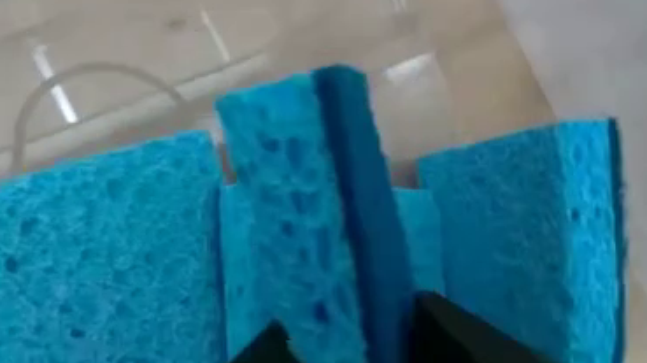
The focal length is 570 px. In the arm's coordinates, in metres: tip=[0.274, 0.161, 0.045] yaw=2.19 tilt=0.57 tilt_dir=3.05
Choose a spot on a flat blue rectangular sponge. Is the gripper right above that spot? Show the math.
Flat blue rectangular sponge: at (334, 270)
Where the gripper would land: (277, 295)
Offset right in the picture ≈ -0.018 m (as if seen from straight overhead; perspective puts the point's pixel right of the landing spot)
Offset up in the picture ≈ 0.009 m
Picture right, in the arm's axes = (cos(yaw), sin(yaw)) = (cos(2.19), sin(2.19)) = (-0.580, 0.814)
Picture up, in the arm's axes = (-sin(yaw), cos(yaw)) = (-0.814, -0.580)
Move = offset right × picture right + offset up × picture up = -0.018 × (-0.580, 0.814) + 0.009 × (-0.814, -0.580) = (0.003, -0.020) m
New position = tip + move = (0.274, 0.161) + (0.003, -0.020) = (0.277, 0.141) m
Distance to move = √(0.003² + (-0.020)²) = 0.02022 m
Lined up (within 0.02 m)? 0.02022 ≥ 0.02, so no
